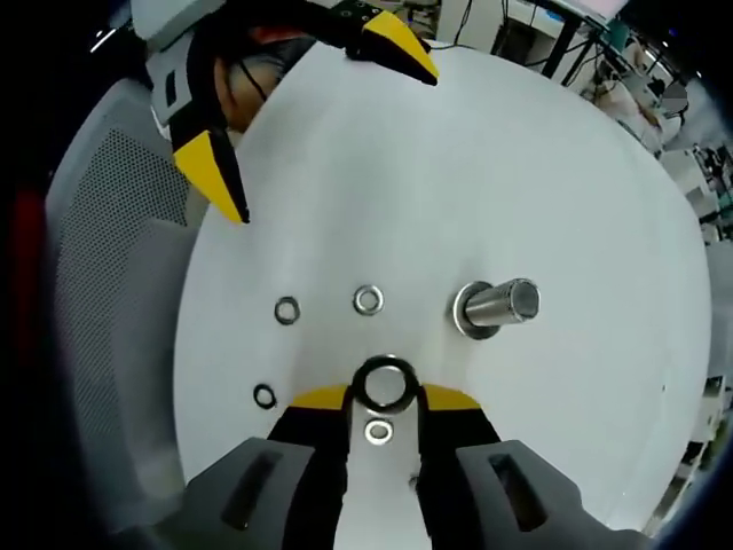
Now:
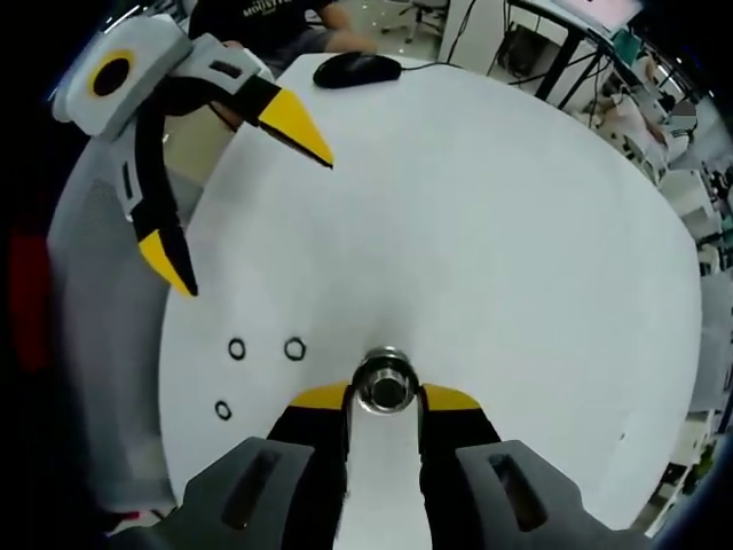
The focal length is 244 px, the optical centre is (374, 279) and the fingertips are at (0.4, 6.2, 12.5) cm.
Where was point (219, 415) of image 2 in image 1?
[258, 403]
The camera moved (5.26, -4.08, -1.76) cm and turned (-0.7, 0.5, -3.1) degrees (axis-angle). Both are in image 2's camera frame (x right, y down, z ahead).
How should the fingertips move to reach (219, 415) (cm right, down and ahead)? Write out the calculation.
Same point in image 1: (258, 403)
Lens distortion: too large to triangulate
Depth by eye ≈ 16.1 cm
Right of the camera ≈ -14.0 cm
Down from the camera ≈ 12.2 cm
From the fingertips = (right, down, depth) - fingertips = (-14.0, 12.2, 16.1) - (0.4, 6.2, 12.5) = (-14.4, 6.0, 3.6) cm
If I closed now, would that point be between the fingertips? no
